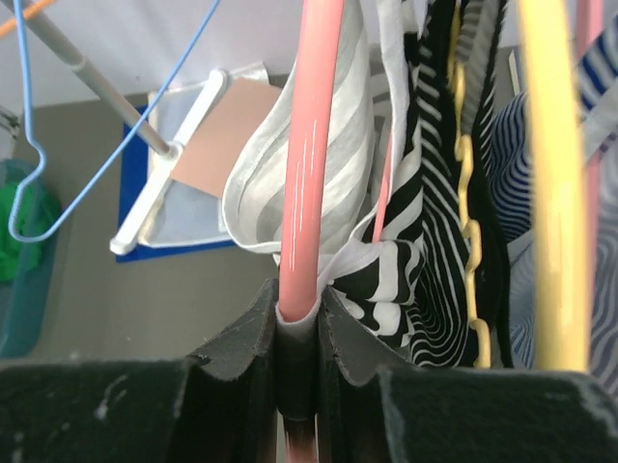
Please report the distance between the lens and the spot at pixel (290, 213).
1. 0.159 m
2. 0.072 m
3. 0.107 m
3. 0.107 m

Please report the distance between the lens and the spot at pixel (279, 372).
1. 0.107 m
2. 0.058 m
1. 0.107 m

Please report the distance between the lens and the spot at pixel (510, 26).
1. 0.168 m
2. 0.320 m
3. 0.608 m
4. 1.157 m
3. 0.608 m

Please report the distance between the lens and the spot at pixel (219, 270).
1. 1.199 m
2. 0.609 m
2. 0.609 m

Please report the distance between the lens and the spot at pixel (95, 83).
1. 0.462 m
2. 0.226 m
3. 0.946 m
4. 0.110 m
1. 0.462 m

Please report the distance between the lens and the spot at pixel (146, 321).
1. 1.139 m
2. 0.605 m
2. 0.605 m

